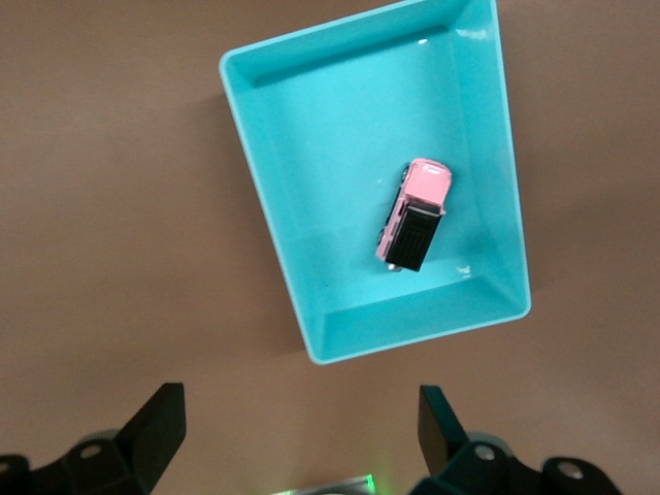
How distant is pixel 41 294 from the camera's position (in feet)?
1.68

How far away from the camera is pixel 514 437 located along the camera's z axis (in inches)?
22.01

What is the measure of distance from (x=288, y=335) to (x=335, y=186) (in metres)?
0.21

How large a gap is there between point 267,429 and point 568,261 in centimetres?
46.3

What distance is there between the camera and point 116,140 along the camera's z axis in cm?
45.3

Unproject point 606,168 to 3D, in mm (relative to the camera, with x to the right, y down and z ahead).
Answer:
(315, -92, 453)

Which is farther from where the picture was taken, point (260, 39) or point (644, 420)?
point (644, 420)

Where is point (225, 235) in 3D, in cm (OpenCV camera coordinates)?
(-13.1, -1.6, 48.7)

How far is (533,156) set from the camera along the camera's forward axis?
451 millimetres

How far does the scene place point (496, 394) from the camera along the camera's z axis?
1.772 ft

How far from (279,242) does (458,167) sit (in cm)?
22.4

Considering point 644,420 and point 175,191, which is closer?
point 175,191

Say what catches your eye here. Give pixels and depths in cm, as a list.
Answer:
- bin (266,201): 36.0 cm

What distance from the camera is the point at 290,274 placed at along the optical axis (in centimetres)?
38.7

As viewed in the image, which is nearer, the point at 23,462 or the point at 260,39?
the point at 23,462

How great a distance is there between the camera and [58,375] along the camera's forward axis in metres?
0.55

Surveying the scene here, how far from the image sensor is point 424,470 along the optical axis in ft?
1.91

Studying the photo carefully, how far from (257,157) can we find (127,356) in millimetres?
356
